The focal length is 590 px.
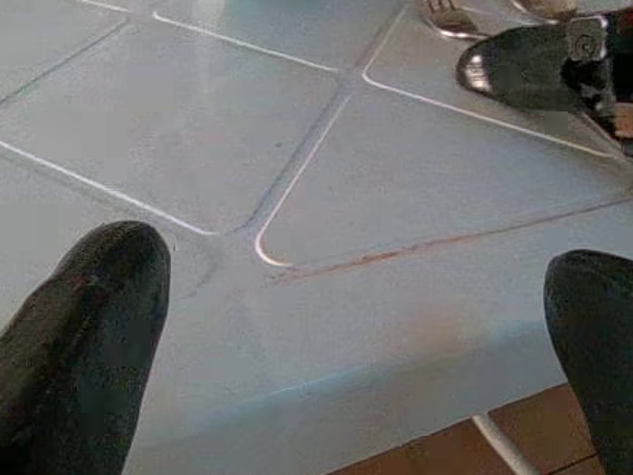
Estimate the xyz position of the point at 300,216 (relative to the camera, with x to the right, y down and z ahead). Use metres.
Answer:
(-0.004, -0.006, 0.160)

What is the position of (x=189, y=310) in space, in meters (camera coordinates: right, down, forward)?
(-0.029, 0.017, 0.133)

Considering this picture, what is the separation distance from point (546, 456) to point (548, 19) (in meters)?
0.778

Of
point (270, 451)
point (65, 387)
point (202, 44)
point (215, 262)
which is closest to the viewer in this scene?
point (65, 387)

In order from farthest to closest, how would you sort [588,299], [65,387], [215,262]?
1. [215,262]
2. [588,299]
3. [65,387]

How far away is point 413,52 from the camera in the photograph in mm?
245

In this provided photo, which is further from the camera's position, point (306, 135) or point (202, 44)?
point (202, 44)

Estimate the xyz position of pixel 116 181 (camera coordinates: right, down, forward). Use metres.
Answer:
(-0.057, -0.016, 0.167)

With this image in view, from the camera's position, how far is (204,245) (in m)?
0.150

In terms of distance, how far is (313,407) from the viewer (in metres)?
0.122

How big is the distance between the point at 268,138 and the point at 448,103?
0.229 ft

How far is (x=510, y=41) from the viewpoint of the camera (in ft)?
0.650

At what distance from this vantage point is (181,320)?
0.429 ft

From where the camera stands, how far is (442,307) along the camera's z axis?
138 millimetres

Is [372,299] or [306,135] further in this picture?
[306,135]

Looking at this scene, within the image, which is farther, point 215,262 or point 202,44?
point 202,44

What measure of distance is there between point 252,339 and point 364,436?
0.034 metres

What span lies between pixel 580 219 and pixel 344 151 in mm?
73

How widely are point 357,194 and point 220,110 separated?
6.3 centimetres

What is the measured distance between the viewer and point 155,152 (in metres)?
0.180

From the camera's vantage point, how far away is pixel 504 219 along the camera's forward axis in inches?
6.47

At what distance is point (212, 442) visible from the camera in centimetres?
11.6

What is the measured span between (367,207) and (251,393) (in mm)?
68
